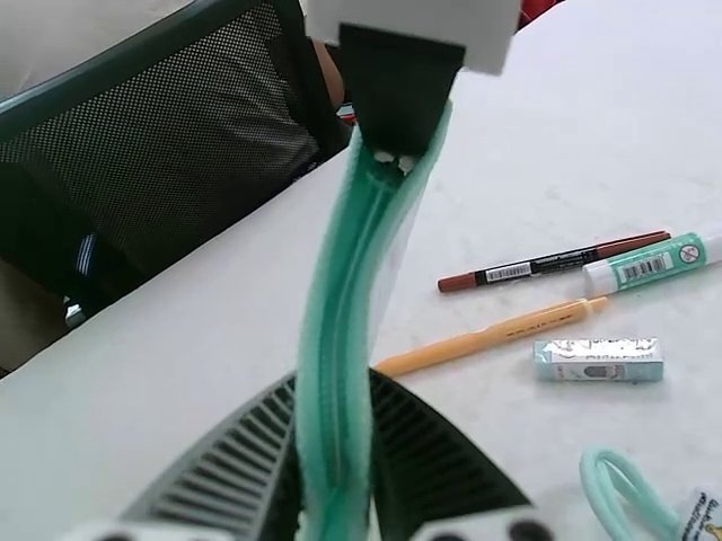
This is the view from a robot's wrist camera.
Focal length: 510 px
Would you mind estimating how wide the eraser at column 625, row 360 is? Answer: around 0.8 inches
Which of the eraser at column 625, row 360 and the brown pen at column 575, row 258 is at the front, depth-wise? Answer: the eraser
